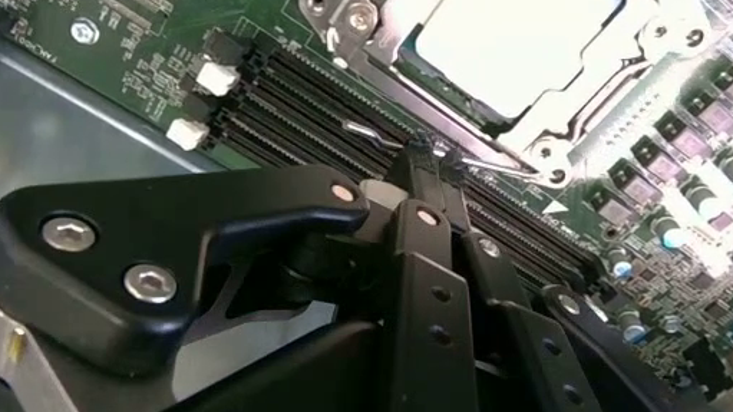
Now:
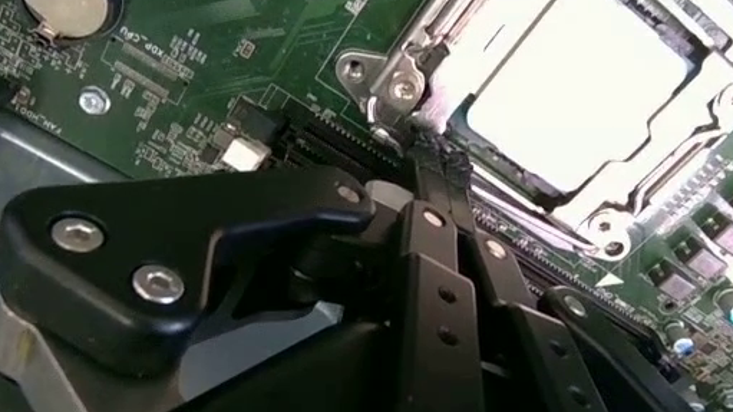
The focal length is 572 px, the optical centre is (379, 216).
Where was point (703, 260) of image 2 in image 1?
[637, 186]
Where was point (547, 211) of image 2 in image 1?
[493, 138]
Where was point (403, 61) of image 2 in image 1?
out of view
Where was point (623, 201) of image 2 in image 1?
[563, 130]
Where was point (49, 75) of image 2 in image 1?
[44, 7]
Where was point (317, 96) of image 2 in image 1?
[284, 29]
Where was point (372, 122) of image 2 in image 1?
[332, 52]
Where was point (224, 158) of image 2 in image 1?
[198, 79]
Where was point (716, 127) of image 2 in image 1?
[643, 59]
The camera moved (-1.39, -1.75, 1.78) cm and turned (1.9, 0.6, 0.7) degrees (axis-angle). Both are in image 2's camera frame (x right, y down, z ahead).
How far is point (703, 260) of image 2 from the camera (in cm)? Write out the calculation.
In image 1: (637, 186)
Lens distortion: small
With the camera's turn undone = (637, 186) rotated by (-1.9, -0.6, -0.7) degrees = (629, 202)
Shift in x = 629 - 703 = -74 px
Pixels from centre = 629 - 379 = 250 px
Depth = (focal length · move right - pixels from centre · move ahead) / shift = (572 · (-1.39) - 250 · 1.78) / (-74) = (-795.08 - 445) / (-74) = -1240.08 / (-74) = 16.8 cm
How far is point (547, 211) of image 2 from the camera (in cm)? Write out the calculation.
In image 1: (493, 138)
Lens distortion: small
With the camera's turn undone = (493, 138) rotated by (-1.9, -0.6, -0.7) degrees = (486, 156)
Shift in x = 486 - 547 = -61 px
Pixels from centre = 486 - 379 = 107 px
Depth = (focal length · move right - pixels from centre · move ahead) / shift = (572 · (-1.39) - 107 · 1.78) / (-61) = (-795.08 - 190.46) / (-61) = -985.54 / (-61) = 16.2 cm
